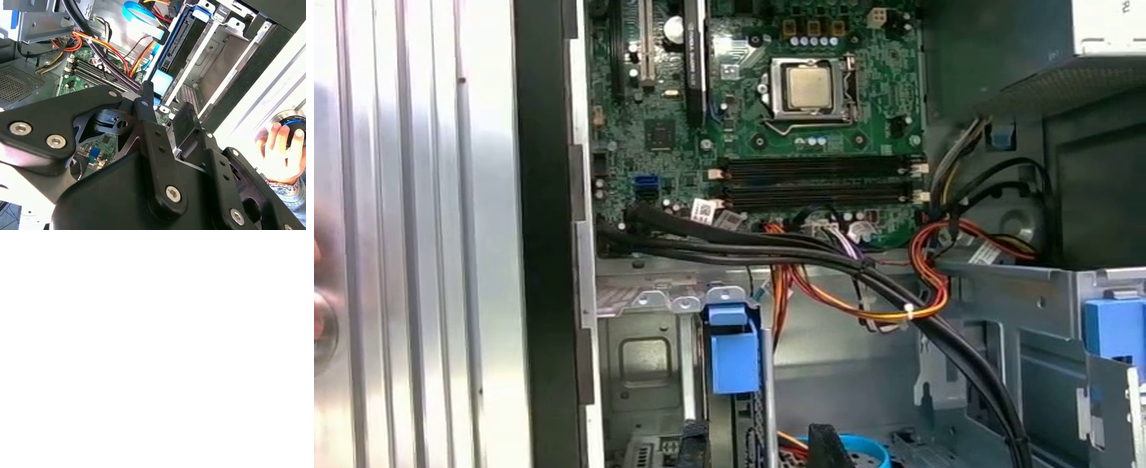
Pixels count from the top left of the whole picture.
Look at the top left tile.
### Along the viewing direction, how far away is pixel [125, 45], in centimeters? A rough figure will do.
The depth is 36 cm.

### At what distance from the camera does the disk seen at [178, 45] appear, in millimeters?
Around 205 mm.

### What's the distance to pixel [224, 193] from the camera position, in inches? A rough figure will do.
It's 3 in away.

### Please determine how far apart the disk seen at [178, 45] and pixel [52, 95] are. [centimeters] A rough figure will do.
roughly 31 cm

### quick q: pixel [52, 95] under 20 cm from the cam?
No.

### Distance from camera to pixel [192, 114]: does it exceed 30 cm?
No.

